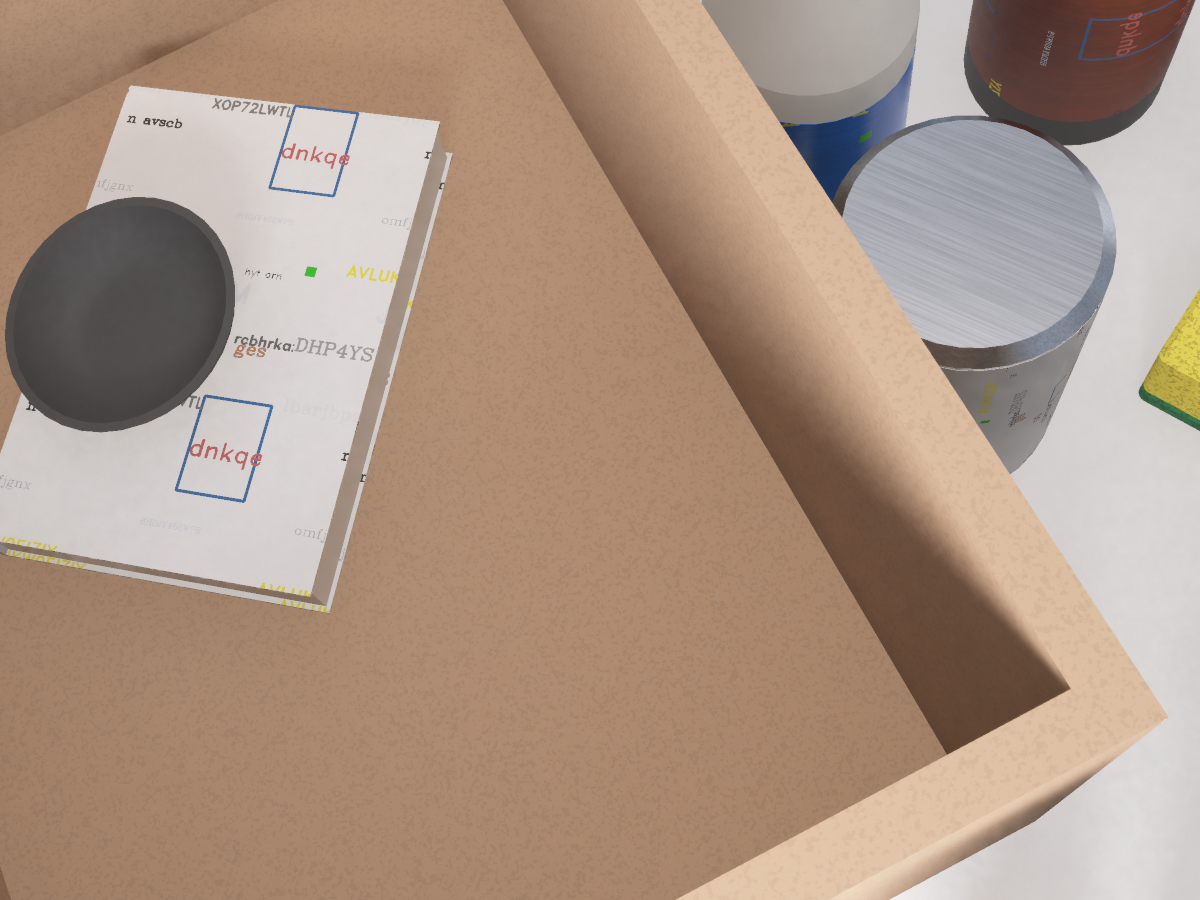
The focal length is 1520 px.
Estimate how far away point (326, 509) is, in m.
0.477
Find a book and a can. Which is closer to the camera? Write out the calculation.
Book: pixel (284, 367), depth ≈ 49.6 cm
Can: pixel (988, 260), depth ≈ 38.7 cm
Compare the depths: 38.7 < 49.6
Closer to the camera: can
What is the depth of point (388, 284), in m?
0.502
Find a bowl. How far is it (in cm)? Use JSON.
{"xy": [120, 314], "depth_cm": 50.4}
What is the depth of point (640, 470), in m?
0.492
